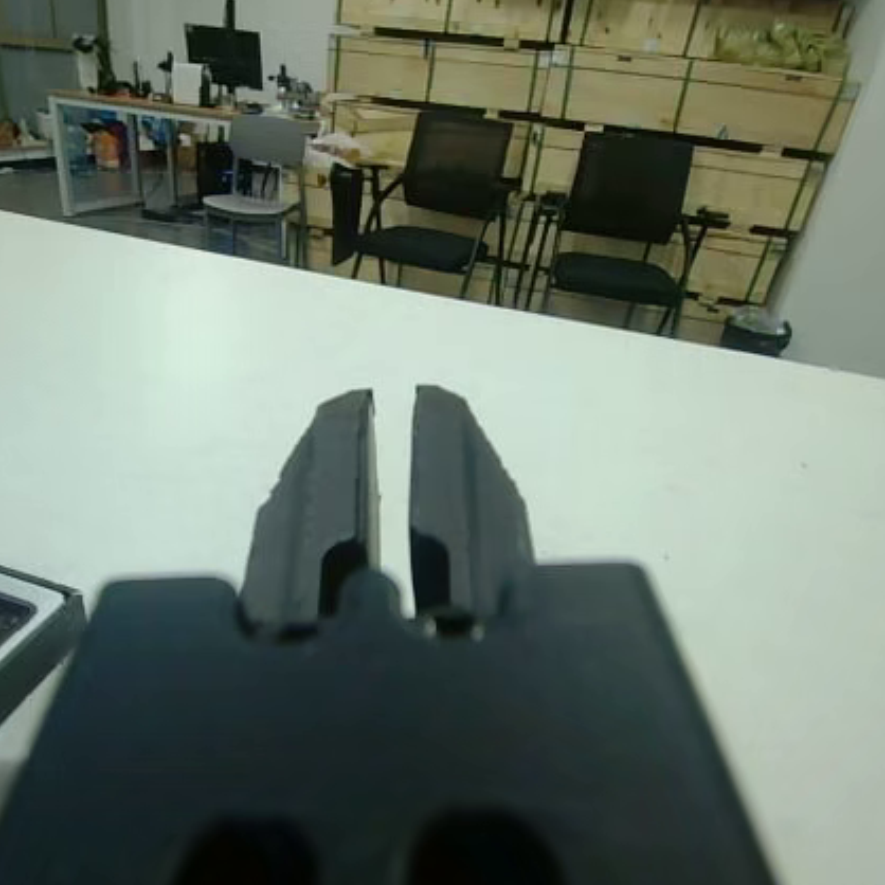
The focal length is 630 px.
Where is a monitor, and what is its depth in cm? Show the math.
Position in the image: (229, 53)
Endpoints: (186, 52), (260, 60)
Span in the image = √((260 - 186)² + (60 - 52)²) = 74 px
Physical span ≈ 45.3 cm
Distance = focal length · physical span / span in the image = 630 · 45.3 / 74 = 385.7 cm
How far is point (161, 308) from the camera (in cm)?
57.1
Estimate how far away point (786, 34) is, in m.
2.238
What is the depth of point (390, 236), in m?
2.438
